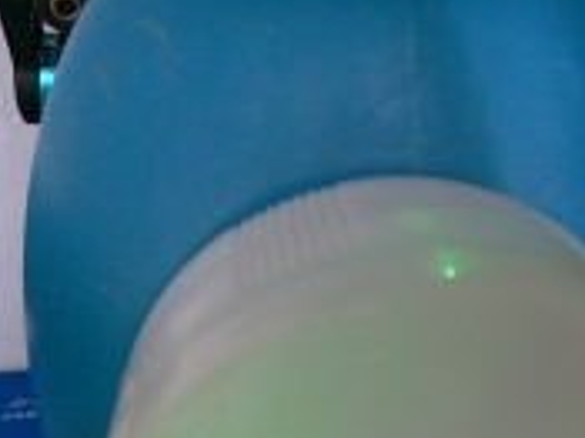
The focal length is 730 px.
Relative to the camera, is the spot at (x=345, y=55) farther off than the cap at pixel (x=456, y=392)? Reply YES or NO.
YES

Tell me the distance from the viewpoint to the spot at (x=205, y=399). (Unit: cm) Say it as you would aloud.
Five centimetres

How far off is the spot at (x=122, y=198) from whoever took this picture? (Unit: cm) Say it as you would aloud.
Seven centimetres

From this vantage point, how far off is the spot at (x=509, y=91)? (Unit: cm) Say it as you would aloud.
Seven centimetres

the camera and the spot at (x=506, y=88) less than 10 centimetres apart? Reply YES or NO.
YES

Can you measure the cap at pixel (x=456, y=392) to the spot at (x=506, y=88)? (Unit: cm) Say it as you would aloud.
Three centimetres

